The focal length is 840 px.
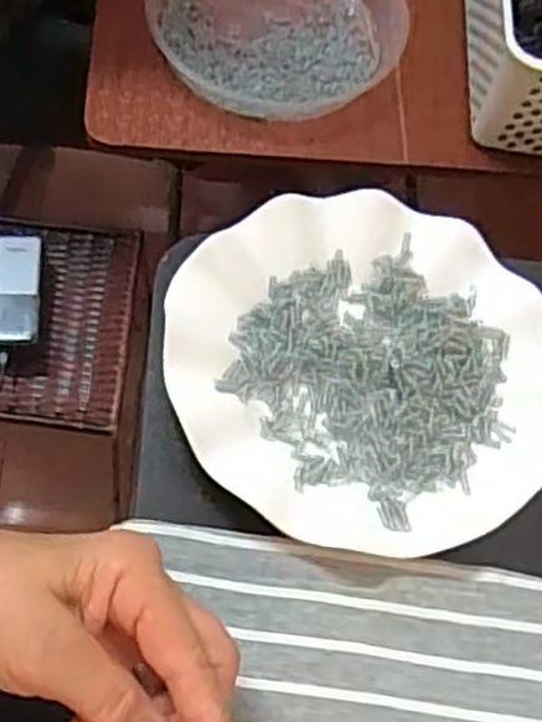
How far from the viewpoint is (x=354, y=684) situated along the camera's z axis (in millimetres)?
354

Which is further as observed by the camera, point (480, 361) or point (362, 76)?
point (362, 76)

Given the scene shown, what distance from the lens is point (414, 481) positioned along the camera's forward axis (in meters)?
0.393

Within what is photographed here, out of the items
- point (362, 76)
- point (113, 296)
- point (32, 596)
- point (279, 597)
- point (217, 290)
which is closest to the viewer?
point (32, 596)

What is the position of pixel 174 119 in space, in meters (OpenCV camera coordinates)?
(-0.090, -0.218, 0.762)

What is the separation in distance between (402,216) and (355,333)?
0.069 meters

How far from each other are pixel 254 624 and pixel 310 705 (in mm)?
39

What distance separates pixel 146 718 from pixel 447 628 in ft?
0.488

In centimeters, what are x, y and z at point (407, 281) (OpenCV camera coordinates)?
(6.6, -3.9, 44.1)

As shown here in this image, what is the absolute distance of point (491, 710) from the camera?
0.364 meters

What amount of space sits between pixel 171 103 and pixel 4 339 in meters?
0.284

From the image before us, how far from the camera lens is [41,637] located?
0.859ft

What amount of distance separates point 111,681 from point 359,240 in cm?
25.9

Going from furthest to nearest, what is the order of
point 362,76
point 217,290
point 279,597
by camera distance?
1. point 362,76
2. point 217,290
3. point 279,597

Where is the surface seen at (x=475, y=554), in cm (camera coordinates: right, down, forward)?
(8.8, 8.6, 38.7)

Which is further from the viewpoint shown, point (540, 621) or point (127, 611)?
point (540, 621)

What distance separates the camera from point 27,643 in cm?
26.2

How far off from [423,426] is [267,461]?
7.8cm

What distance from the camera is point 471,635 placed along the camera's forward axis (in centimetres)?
37.5

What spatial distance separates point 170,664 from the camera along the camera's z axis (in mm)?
282

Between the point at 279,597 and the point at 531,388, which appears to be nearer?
the point at 279,597

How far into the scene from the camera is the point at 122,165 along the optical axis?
1.385 meters

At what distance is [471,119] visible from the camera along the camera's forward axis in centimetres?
80.1
